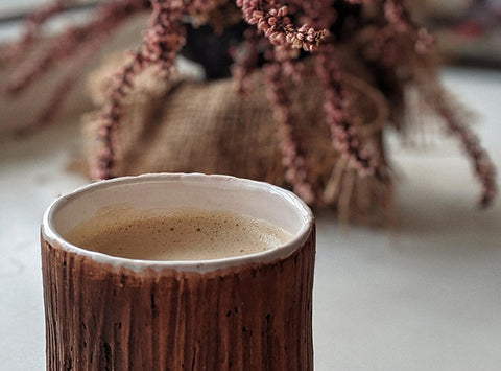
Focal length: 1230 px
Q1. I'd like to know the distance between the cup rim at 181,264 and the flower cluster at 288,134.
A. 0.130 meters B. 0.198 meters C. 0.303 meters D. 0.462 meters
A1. B

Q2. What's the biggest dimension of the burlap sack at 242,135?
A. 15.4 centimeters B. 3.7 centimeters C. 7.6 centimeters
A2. A

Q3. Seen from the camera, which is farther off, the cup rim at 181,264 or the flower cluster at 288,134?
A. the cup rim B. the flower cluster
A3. B

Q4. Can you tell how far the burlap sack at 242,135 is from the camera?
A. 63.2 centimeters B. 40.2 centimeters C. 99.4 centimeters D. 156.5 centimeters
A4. A

